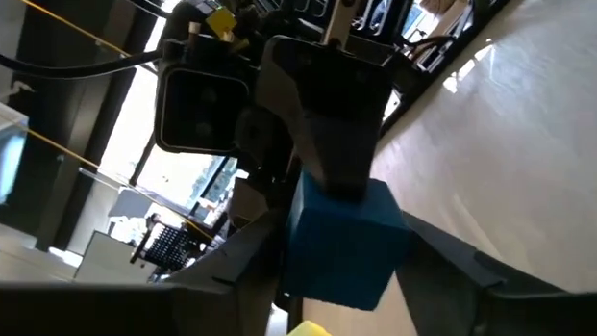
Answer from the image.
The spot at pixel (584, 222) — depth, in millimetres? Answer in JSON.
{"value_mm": 235}
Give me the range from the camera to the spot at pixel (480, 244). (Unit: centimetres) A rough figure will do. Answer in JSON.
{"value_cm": 30}
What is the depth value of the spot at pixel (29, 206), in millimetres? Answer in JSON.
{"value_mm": 3453}
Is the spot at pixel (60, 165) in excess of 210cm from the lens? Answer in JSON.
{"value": true}
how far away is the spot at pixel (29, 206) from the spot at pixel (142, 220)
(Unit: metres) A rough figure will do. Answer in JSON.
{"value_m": 1.28}
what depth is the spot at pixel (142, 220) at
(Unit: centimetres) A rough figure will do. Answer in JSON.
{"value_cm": 350}
